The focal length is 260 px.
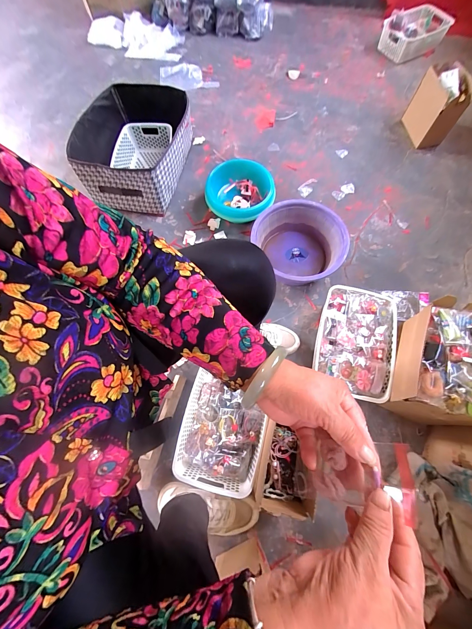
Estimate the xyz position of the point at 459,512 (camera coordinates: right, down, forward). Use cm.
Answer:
(49.4, 43.7, 56.7)

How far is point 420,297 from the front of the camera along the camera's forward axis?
804 mm

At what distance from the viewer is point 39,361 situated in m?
0.181

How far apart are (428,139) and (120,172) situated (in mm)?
1180

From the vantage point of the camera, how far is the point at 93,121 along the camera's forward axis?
979 millimetres

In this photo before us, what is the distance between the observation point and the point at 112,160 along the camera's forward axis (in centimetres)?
104.6

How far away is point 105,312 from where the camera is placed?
25.7 centimetres

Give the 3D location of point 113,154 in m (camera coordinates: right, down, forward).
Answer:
(-0.499, -0.651, 1.046)

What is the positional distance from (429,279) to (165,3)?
239.2 cm

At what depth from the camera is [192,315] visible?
0.890 ft

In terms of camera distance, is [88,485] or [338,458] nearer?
[88,485]

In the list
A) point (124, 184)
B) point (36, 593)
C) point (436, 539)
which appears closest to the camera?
point (36, 593)

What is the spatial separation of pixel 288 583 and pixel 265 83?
5.291 feet

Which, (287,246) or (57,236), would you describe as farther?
(287,246)

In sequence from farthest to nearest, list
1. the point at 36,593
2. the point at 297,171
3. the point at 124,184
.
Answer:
the point at 297,171, the point at 124,184, the point at 36,593

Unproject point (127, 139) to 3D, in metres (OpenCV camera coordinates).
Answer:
(-0.454, -0.729, 1.070)

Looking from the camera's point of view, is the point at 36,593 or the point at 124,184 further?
the point at 124,184

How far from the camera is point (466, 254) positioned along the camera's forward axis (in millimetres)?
866

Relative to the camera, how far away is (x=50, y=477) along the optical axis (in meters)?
0.186

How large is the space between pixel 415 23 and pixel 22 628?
1.903 metres

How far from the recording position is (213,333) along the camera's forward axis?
0.263 meters

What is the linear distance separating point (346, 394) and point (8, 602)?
0.284m

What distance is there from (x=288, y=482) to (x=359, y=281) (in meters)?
0.640
